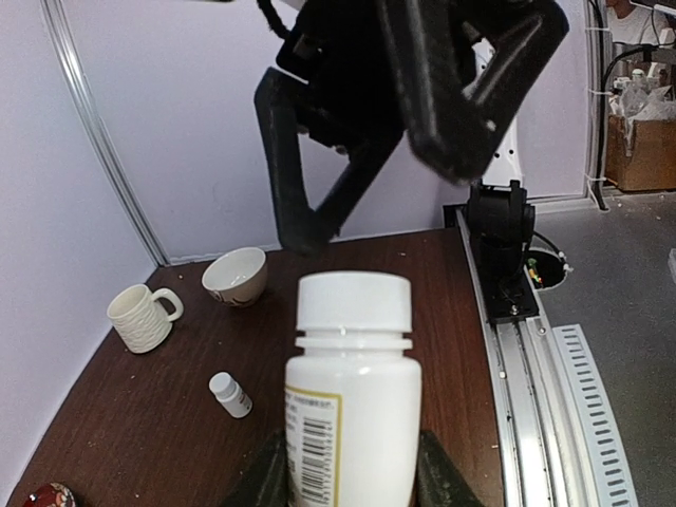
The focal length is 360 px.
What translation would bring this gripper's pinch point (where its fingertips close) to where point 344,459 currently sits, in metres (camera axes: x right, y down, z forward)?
(-0.002, -0.013, -0.027)

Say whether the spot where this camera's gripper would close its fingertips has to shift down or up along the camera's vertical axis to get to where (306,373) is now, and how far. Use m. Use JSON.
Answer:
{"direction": "up", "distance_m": 0.030}

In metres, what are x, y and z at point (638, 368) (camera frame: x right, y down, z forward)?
(0.337, 0.120, 0.305)

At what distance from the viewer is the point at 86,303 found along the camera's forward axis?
1.996 ft

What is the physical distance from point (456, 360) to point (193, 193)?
643 millimetres

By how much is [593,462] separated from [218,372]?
48.1cm

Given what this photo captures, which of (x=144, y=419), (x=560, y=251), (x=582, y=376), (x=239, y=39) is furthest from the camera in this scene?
(x=239, y=39)

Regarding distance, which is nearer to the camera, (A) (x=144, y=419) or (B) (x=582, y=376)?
(B) (x=582, y=376)

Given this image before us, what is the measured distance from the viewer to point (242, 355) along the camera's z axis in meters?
0.492

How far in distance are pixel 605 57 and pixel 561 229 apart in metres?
0.322

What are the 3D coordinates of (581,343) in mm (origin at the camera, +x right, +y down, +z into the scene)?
(283, 96, 359)

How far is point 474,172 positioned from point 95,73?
2.894 feet

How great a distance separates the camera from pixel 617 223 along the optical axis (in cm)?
51.4

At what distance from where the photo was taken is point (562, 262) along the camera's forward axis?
47.5 cm

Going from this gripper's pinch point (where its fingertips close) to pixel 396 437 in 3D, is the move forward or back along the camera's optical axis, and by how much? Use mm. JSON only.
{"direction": "back", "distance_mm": 24}

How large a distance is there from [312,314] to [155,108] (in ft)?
2.467

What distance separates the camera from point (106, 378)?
1.668 feet

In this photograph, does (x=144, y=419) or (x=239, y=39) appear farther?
(x=239, y=39)

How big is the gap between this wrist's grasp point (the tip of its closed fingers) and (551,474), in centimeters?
28.9

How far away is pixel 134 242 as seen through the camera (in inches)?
30.51

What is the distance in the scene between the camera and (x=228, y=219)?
30.10 inches

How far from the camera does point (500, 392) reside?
0.348 meters

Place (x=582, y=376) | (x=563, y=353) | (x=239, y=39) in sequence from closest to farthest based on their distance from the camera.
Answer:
(x=582, y=376) → (x=563, y=353) → (x=239, y=39)

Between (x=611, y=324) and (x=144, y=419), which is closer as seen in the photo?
(x=611, y=324)

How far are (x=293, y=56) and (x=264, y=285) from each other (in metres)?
0.476

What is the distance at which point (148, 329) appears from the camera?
531mm

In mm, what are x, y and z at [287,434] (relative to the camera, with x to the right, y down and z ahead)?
(-14, 40, 76)
